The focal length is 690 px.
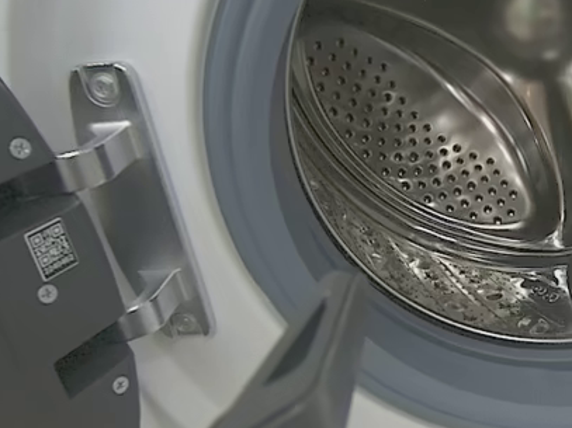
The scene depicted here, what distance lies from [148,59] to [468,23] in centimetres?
40.7

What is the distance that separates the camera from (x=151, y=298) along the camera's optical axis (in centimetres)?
36.1

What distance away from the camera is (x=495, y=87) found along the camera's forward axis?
0.676 meters

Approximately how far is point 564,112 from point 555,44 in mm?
71

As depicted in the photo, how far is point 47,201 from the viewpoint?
1.044 ft

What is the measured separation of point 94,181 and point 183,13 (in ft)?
0.263

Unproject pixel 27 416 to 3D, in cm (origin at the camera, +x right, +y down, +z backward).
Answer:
(-9.8, 8.0, -31.0)

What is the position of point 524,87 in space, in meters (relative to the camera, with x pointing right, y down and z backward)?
(0.231, -0.129, -0.667)

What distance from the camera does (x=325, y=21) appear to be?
70.8 cm

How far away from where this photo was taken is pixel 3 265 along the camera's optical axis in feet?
0.981

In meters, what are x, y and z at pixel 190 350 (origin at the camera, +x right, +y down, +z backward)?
(-0.049, 0.074, -0.404)

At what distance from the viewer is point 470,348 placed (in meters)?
0.436

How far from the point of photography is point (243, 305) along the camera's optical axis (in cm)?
38.4

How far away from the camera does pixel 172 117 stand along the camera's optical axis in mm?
346

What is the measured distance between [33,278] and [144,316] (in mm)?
61

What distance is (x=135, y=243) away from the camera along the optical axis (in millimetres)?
375
